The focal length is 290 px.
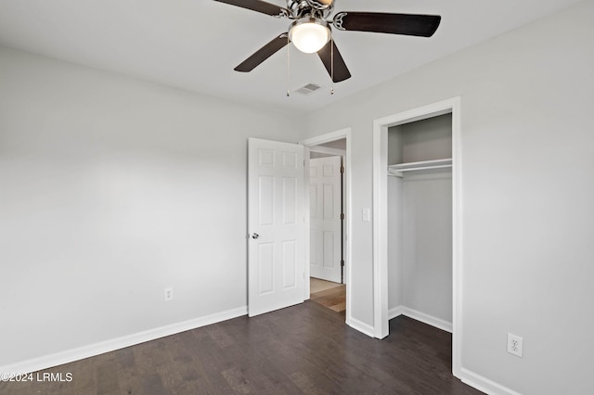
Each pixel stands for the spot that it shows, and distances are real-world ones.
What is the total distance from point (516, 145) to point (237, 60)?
7.11 ft

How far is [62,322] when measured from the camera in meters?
2.39

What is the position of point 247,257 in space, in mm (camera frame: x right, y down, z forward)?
(-588, 709, 3430)

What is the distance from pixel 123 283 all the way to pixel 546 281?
10.8ft

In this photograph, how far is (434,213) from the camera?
10.3 feet

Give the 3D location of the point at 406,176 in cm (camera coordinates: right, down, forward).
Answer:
(128, -24, 336)

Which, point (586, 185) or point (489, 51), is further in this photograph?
point (489, 51)

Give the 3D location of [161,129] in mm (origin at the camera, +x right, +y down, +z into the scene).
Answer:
(-1354, -679, 2883)

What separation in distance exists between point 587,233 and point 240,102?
3.18 meters

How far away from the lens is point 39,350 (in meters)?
2.29

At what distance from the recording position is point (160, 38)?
207 cm

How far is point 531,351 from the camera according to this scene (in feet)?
6.13

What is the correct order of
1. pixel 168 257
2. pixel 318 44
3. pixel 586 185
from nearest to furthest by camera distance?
1. pixel 318 44
2. pixel 586 185
3. pixel 168 257

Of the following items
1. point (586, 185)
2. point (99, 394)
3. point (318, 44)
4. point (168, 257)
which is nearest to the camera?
point (318, 44)

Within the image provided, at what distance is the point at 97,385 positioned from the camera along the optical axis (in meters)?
2.11

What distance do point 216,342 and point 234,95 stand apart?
2.53 meters

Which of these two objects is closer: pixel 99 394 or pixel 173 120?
pixel 99 394

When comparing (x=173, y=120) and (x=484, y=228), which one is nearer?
(x=484, y=228)

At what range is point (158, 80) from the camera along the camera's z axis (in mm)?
2783

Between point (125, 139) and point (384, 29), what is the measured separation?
2.40 m

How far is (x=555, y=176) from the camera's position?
178cm

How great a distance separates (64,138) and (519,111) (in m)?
3.45

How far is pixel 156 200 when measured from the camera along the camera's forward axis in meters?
2.84
